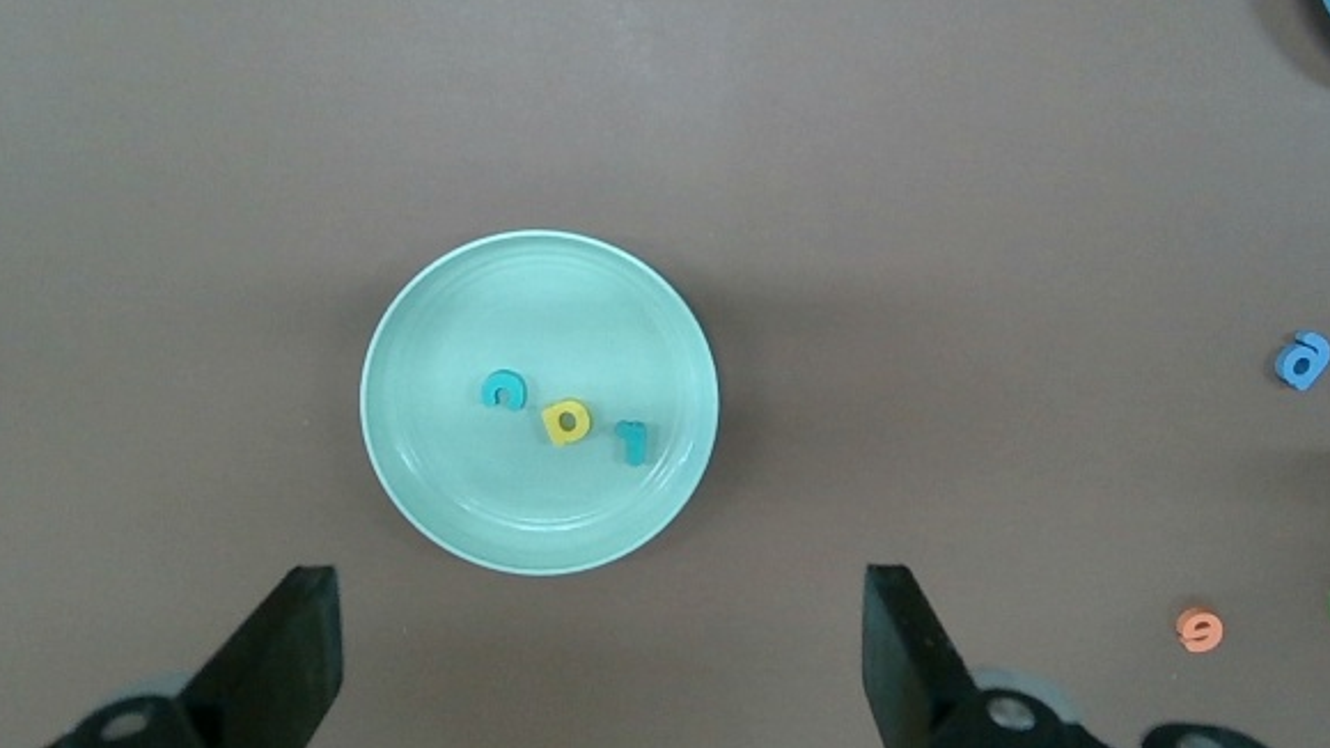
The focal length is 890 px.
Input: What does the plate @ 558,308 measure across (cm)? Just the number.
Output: 19.7
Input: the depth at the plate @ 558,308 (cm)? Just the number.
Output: 50.7
